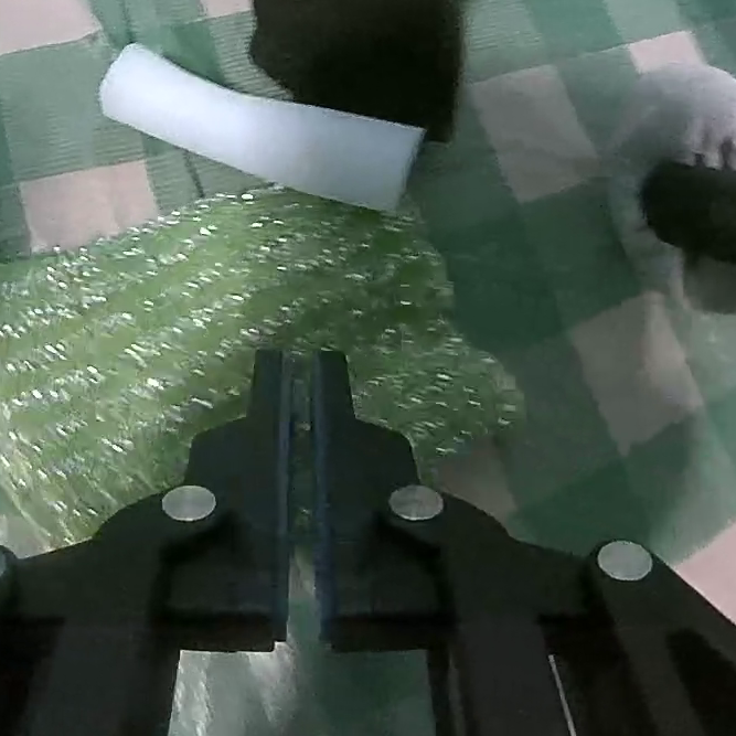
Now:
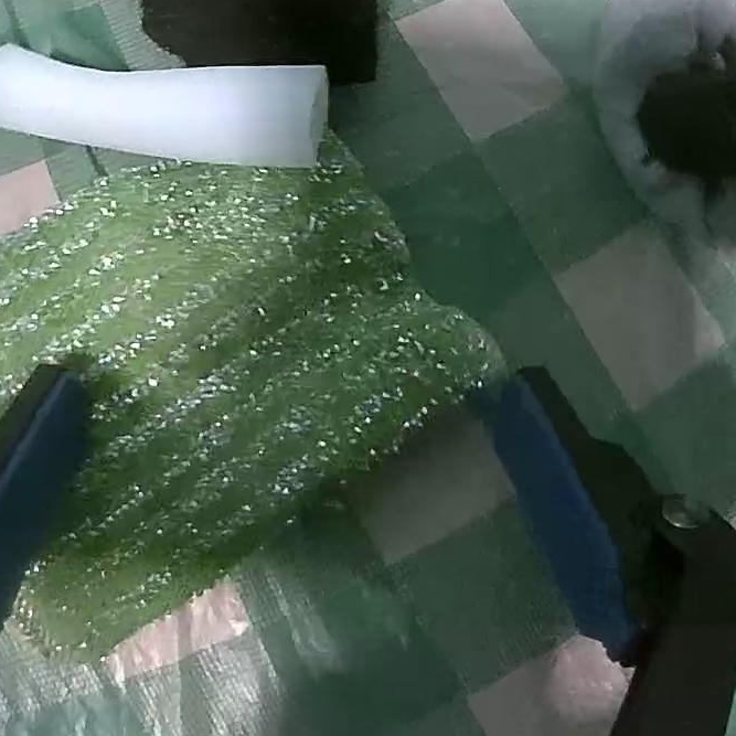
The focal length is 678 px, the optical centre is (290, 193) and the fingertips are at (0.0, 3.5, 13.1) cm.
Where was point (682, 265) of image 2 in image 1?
[677, 335]
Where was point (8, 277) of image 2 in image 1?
[106, 278]
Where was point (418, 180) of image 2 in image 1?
[466, 230]
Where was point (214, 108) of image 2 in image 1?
[321, 148]
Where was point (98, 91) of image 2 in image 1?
[219, 109]
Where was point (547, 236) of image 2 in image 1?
[568, 296]
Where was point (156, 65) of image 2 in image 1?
[264, 92]
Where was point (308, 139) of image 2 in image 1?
[395, 190]
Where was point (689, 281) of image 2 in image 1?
[680, 350]
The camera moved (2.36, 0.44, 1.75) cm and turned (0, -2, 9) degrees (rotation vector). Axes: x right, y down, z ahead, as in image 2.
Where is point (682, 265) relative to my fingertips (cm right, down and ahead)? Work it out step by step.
In image 1: (677, 335)
Lens distortion: too large to triangulate
Estimated depth ~ 13.7 cm
Right of the camera ~ 9.0 cm
Down from the camera ~ 1.7 cm
Offset = (right, down, depth) - fingertips = (9.0, 1.7, 13.7) - (0.0, 3.5, 13.1) = (9.0, -1.8, 0.6) cm
Between the fingers? no
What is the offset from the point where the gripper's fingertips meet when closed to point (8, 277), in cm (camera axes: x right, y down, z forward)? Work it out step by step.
In image 1: (106, 278)
Lens distortion: too large to triangulate
Estimated depth ~ 11.7 cm
Right of the camera ~ -5.2 cm
Down from the camera ~ 1.6 cm
Offset = (right, down, depth) - fingertips = (-5.2, 1.6, 11.7) - (0.0, 3.5, 13.1) = (-5.2, -1.9, -1.4) cm
Between the fingers? no
